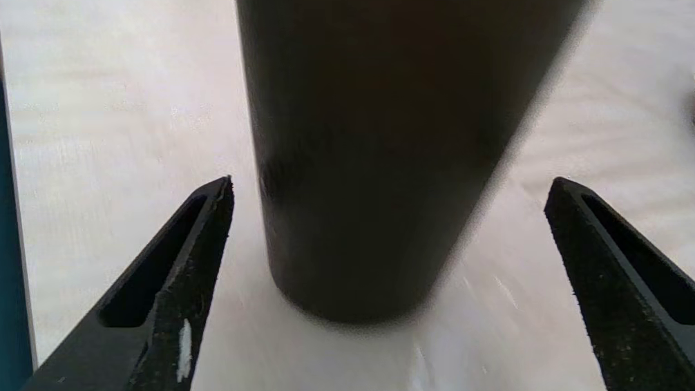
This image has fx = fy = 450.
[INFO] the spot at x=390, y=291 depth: 10.6 cm
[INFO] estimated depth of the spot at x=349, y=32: 7.5 cm
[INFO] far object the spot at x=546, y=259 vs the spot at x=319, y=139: the spot at x=546, y=259
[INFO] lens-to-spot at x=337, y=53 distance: 7.8 cm
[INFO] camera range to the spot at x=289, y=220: 9.6 cm
